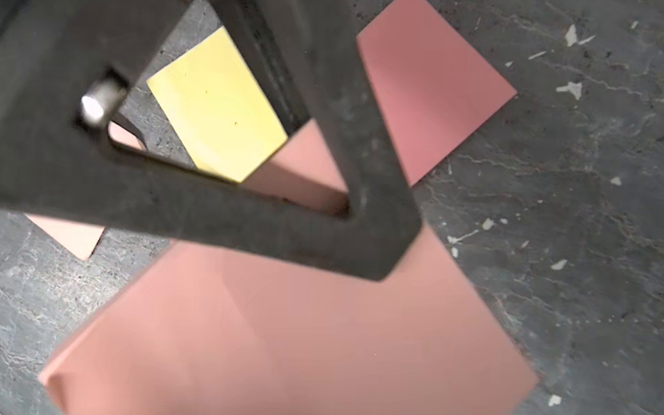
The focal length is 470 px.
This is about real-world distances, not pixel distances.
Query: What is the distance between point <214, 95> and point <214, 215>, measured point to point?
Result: They're about 0.199 m apart.
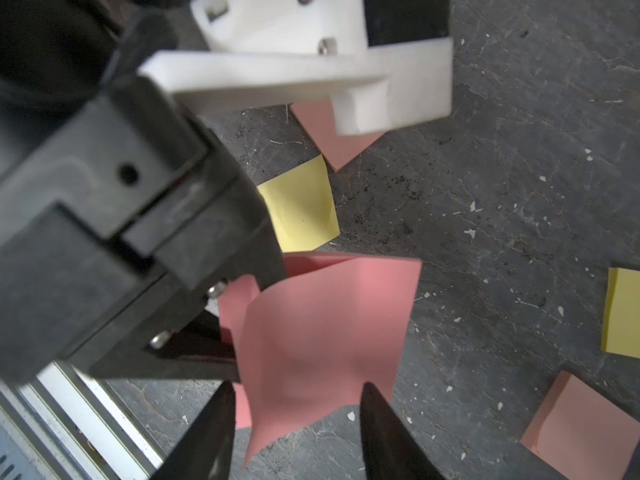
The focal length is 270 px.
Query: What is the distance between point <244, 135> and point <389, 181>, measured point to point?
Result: They're about 0.151 m apart.
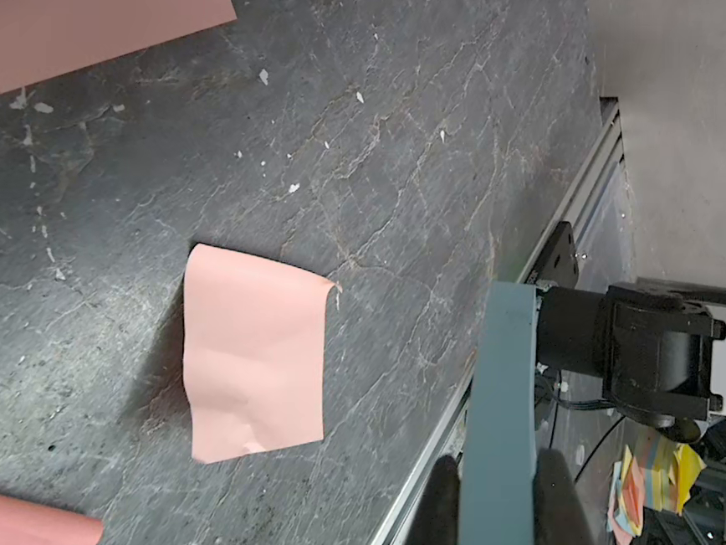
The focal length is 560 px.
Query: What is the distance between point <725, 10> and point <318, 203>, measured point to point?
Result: They're about 0.499 m apart.
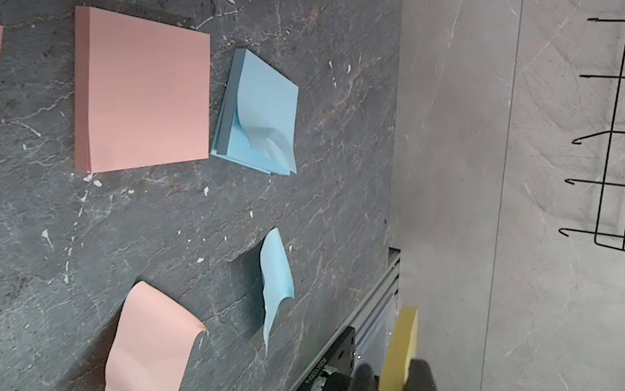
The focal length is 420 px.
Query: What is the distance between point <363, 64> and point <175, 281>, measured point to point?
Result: They're about 0.332 m apart.
